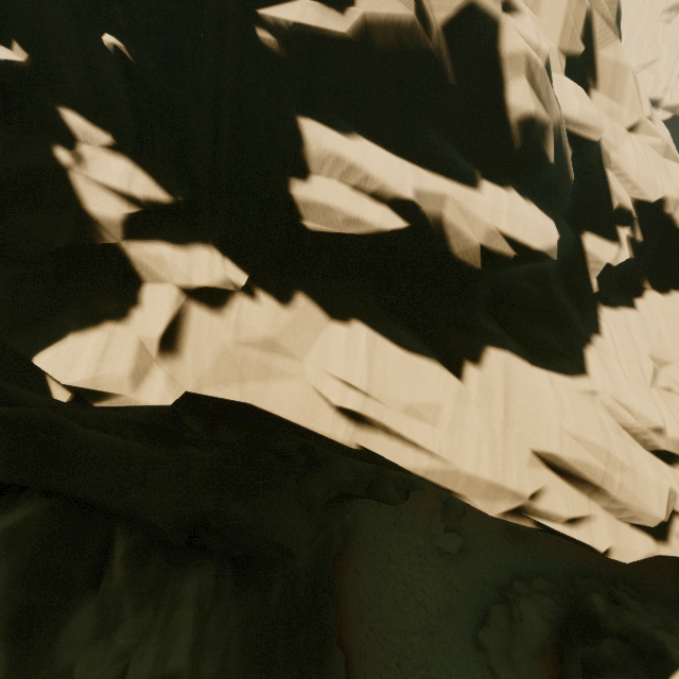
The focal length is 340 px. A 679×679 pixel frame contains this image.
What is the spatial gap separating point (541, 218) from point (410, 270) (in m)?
2.91

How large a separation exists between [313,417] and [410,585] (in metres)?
16.7

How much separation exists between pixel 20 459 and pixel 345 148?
10.4 metres

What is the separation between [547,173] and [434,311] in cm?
390

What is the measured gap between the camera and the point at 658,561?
22.8 m

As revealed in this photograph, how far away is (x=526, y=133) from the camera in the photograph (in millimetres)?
6602

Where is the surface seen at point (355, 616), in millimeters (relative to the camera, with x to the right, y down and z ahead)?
(781, 13177, 16125)

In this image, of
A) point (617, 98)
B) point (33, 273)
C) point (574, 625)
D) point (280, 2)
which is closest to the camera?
point (280, 2)

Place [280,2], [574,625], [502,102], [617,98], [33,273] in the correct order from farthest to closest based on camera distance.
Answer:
[574,625] → [617,98] → [502,102] → [33,273] → [280,2]

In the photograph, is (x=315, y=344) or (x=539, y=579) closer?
(x=315, y=344)

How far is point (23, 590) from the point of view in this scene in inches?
308

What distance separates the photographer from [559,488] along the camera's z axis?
742 cm

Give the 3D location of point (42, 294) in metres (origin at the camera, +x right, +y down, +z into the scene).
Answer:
(-4.97, -0.76, 5.70)

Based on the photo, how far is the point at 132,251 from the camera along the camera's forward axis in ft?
19.6

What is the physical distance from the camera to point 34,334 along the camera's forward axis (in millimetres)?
5477

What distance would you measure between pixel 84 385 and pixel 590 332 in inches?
450

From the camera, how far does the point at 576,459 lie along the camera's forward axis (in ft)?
24.0

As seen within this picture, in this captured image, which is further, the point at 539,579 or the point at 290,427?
the point at 539,579

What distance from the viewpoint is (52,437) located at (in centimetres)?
863

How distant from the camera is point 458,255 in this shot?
6617 millimetres

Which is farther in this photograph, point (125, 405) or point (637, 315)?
point (637, 315)

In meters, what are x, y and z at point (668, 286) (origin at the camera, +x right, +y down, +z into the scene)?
(10.77, -1.72, 11.10)

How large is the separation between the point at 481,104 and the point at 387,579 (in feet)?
68.0
